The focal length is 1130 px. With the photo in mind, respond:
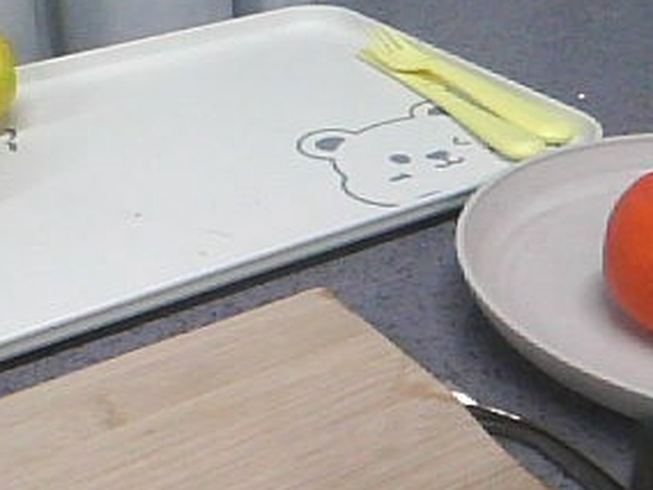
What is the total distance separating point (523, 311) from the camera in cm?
41.9

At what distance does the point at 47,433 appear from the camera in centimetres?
34.2

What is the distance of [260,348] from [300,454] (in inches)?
2.14

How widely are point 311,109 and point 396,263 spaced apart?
14.8 centimetres

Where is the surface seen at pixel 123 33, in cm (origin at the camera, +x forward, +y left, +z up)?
(67.3, 12.3, 12.8)

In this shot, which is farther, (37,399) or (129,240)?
(129,240)

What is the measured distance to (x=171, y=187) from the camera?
0.51m

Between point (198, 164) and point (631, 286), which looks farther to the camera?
point (198, 164)

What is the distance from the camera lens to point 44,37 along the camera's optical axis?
2.203 feet

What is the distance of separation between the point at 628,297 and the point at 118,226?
0.21 meters

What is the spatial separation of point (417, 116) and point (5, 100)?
0.679 ft

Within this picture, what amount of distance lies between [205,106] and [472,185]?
0.16m

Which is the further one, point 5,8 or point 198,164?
point 5,8

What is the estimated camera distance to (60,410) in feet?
1.15

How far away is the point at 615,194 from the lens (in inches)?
19.30

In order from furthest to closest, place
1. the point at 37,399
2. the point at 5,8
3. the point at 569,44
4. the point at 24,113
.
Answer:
the point at 569,44 > the point at 5,8 > the point at 24,113 > the point at 37,399

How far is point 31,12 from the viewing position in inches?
25.64

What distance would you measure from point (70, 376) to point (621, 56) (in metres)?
0.42

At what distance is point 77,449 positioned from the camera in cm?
33.6

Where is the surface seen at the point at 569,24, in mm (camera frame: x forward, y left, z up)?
(716, -150, 138)

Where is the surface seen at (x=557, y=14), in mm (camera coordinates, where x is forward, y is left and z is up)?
(729, -146, 146)

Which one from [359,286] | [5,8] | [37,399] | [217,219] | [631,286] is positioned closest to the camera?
[37,399]

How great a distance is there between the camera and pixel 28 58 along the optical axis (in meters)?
0.66
